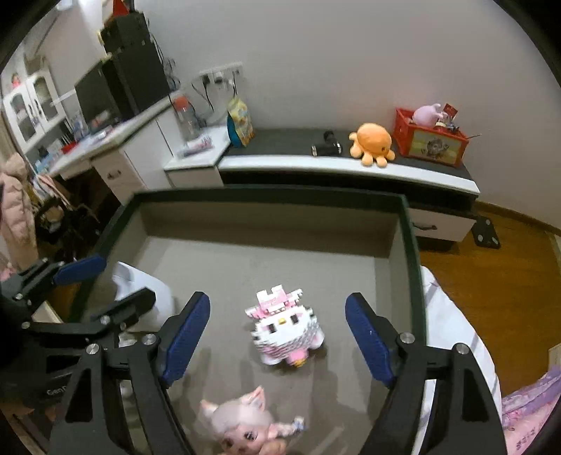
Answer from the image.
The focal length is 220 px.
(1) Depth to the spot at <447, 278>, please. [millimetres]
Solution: 795 millimetres
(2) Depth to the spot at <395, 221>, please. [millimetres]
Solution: 157 millimetres
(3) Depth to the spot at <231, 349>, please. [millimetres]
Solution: 148 millimetres
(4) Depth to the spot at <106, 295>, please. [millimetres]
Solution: 170 millimetres
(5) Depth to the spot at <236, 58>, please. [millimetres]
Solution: 737 millimetres
